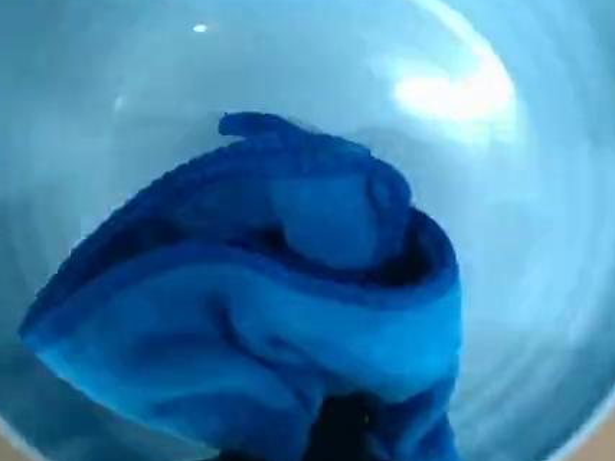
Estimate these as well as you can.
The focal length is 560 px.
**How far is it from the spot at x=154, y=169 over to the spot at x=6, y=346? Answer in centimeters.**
~6.6 centimeters.

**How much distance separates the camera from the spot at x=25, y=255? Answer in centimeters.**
~16.1 centimeters.

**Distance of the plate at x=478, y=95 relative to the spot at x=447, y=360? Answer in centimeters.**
~7.1 centimeters.

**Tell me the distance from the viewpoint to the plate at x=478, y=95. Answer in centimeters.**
~14.5 centimeters.

